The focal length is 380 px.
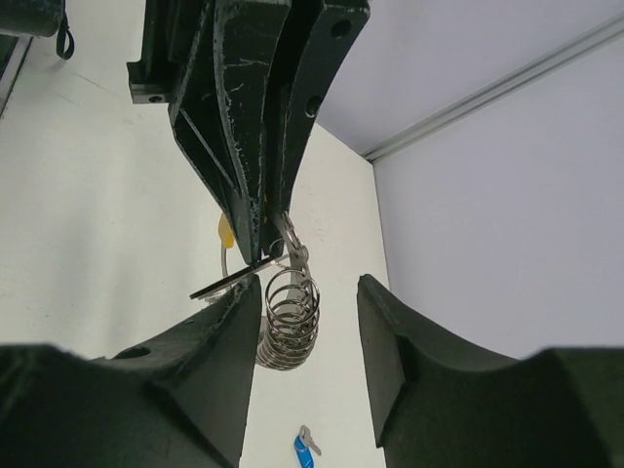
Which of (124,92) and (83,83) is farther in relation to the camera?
(124,92)

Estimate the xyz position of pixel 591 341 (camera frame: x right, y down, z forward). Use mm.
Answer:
(432, 163, 584)

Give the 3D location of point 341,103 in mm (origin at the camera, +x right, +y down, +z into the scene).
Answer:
(63, -297, 848)

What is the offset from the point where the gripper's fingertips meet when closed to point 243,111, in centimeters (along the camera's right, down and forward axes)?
(-2.5, -6.4, -0.8)

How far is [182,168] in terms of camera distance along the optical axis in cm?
50.8

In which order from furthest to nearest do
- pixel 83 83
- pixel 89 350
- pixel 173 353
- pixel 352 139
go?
pixel 352 139
pixel 83 83
pixel 89 350
pixel 173 353

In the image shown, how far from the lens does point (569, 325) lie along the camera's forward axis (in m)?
0.608

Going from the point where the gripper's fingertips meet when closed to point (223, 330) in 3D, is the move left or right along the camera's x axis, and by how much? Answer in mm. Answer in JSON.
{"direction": "left", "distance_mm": 20}

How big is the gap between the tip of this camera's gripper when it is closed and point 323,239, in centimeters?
54.9

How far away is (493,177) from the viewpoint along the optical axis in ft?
2.516

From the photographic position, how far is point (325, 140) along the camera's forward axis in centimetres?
82.4

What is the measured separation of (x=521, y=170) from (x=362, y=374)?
1.623 feet

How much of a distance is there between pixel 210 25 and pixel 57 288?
1.064 feet

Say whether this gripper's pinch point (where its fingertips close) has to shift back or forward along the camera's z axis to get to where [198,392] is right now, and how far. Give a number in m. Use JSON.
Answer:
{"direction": "back", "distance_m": 0.083}

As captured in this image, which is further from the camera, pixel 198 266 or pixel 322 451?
pixel 322 451

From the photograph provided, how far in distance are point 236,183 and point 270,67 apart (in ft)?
0.188

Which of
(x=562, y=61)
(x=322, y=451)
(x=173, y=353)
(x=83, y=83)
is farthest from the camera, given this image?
(x=562, y=61)

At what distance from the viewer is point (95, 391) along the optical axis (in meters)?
0.041

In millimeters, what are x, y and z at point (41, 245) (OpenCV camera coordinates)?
(-255, 8, 351)

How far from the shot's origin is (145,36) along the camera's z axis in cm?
15.2

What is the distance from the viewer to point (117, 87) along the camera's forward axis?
1.544 feet

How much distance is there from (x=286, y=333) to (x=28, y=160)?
349 mm

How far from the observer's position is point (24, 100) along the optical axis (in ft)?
1.255

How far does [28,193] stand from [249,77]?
33.6 cm

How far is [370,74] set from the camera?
779 mm

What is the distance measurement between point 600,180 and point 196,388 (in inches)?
30.59

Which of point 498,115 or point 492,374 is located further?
point 498,115
